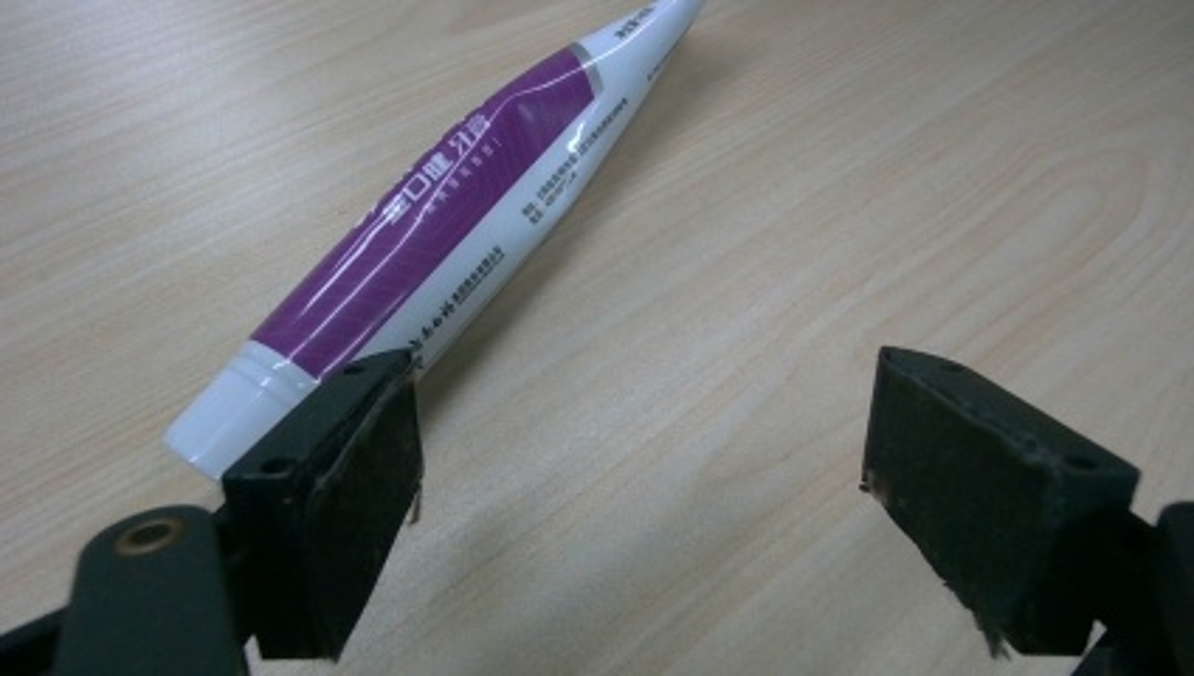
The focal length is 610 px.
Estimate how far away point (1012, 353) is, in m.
0.147
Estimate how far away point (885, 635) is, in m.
0.113
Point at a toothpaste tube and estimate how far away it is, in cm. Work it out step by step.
Pixel: (409, 277)
Opposite edges: (398, 186), (501, 286)
Apparent span = √((501 - 398)² + (286 - 186)²) = 144 px
Real span ≈ 3.1 cm
Distance = focal length × real span / apparent span = 610 × 3.1 / 144 = 13.1 cm
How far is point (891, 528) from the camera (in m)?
0.124
